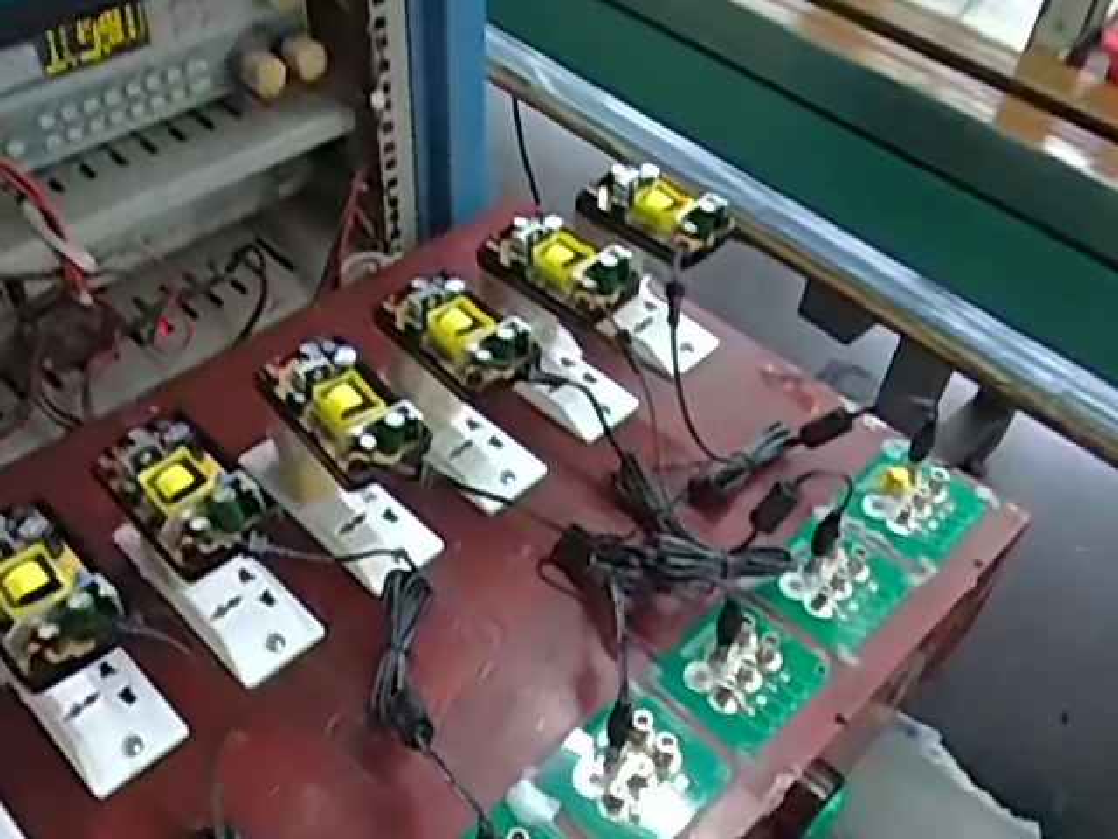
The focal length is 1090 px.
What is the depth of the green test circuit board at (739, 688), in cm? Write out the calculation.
Edges: (691, 627), (788, 719)
True span ≈ 6.3 cm
Span in the image = √((788 − 691)² + (719 − 627)²) = 134 px
Depth = focal length × true span ÷ span in the image = 1090 × 6.3 ÷ 134 = 51.2 cm
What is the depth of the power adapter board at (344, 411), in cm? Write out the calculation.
Edges: (299, 344), (417, 477)
True span ≈ 8.3 cm
Span in the image = √((417 − 299)² + (477 − 344)²) = 178 px
Depth = focal length × true span ÷ span in the image = 1090 × 8.3 ÷ 178 = 50.8 cm
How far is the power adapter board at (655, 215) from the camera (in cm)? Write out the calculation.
Edges: (595, 181), (723, 244)
True span ≈ 8.2 cm
Span in the image = √((723 − 595)² + (244 − 181)²) = 143 px
Depth = focal length × true span ÷ span in the image = 1090 × 8.2 ÷ 143 = 62.5 cm
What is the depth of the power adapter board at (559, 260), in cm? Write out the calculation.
Edges: (498, 230), (632, 298)
True span ≈ 8.0 cm
Span in the image = √((632 − 498)² + (298 − 230)²) = 150 px
Depth = focal length × true span ÷ span in the image = 1090 × 8.0 ÷ 150 = 58.1 cm
